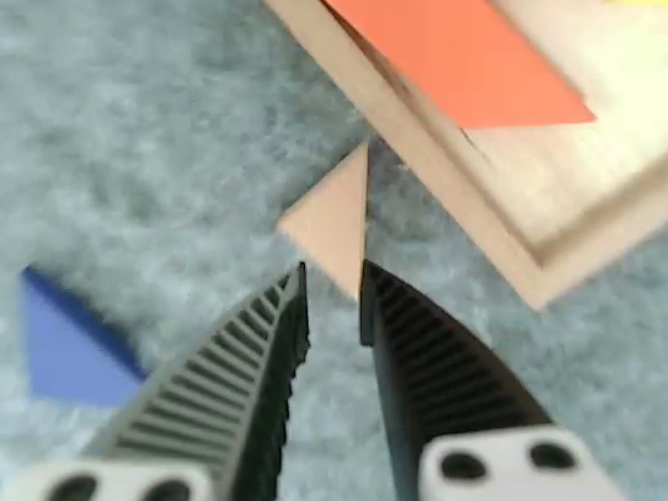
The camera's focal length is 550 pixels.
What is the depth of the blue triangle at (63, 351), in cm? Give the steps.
True span ≈ 3.2 cm
Edge pixels: (33, 392), (93, 313)
Span in the image = √((93 − 33)² + (392 − 313)²) = 99 px
Depth = focal length × true span ÷ span in the image = 550 × 3.2 ÷ 99 = 17.8 cm
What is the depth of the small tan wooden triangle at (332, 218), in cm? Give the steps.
True span ≈ 2.3 cm
Edge pixels: (281, 217), (364, 219)
Span in the image = √((364 − 281)² + (219 − 217)²) = 83 px
Depth = focal length × true span ÷ span in the image = 550 × 2.3 ÷ 83 = 15.2 cm
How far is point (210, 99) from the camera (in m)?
0.15
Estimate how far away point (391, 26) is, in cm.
13.2
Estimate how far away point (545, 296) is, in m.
0.16
